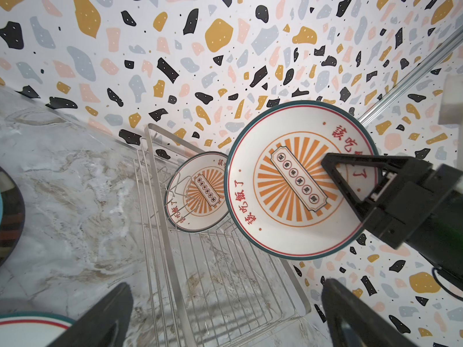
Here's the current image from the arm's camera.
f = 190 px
On which side of the plate near 290,211 does the gripper appear in the picture, right or left?
Answer:
left
Based on this camera view, which vertical direction (down or up) decreases the gripper's distance from the dish rack near 225,297?
Answer:
down
Seen from the camera, does the plate near 290,211 appear farther or closer than the dish rack near 225,297?
Answer:
closer
If the robot picked up the dish rack near 225,297 and carried it over to the plate near 290,211, would it move up or down in the image?
Answer:
up
